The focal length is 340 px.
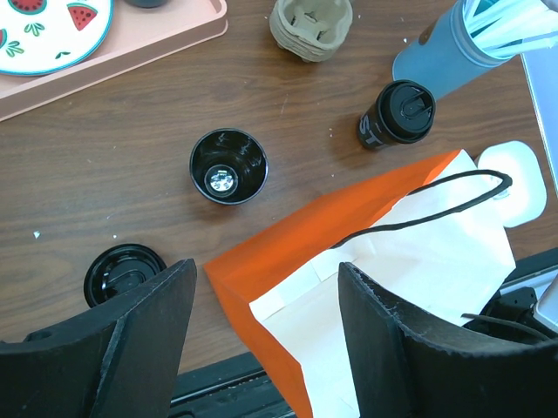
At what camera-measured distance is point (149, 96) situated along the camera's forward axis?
46.6cm

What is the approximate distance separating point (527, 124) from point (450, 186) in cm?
54.6

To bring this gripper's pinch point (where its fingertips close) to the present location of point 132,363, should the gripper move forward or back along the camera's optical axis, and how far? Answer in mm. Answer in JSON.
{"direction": "back", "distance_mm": 63}

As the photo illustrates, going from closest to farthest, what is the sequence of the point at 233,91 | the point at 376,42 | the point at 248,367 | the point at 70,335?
the point at 70,335 < the point at 248,367 < the point at 233,91 < the point at 376,42

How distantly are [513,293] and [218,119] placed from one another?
1.915 ft

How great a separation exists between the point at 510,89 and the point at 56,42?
76.7 cm

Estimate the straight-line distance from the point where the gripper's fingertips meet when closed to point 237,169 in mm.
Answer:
334

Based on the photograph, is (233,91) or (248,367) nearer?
(248,367)

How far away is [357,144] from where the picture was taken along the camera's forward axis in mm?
550

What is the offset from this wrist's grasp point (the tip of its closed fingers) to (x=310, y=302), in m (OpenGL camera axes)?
(0.042, -0.095, -0.297)

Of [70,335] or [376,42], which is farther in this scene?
[376,42]

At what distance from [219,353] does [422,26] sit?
0.648 meters

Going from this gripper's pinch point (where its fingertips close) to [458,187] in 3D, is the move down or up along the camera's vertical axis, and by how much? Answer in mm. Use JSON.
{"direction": "up", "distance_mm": 44}

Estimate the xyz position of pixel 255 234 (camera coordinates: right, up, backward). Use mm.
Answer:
(-42, -33, -487)

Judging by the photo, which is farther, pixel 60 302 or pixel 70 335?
pixel 60 302

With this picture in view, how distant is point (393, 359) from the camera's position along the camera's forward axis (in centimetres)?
7.8

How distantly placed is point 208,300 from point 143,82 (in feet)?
1.027

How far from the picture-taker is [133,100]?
1.510 ft

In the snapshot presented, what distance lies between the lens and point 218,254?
1.545 feet

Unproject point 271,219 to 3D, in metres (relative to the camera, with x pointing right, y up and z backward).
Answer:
(-0.019, -0.010, -0.497)

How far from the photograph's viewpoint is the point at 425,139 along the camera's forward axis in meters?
0.590

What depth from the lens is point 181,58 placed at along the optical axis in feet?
1.590

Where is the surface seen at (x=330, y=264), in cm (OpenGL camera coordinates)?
(6.8, -7.7, -50.1)

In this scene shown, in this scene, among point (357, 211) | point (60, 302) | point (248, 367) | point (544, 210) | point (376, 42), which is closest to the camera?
point (357, 211)

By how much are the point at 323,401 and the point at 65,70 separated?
458 mm

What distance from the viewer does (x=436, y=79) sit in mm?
522

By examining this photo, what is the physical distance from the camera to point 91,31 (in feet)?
1.397
